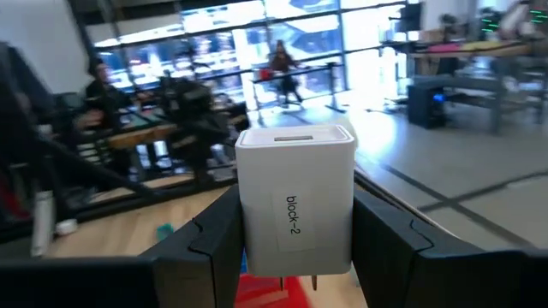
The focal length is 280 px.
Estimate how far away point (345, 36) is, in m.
4.323
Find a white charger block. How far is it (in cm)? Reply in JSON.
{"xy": [295, 159], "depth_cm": 8.5}
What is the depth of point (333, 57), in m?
4.377
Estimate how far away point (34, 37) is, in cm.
274.3
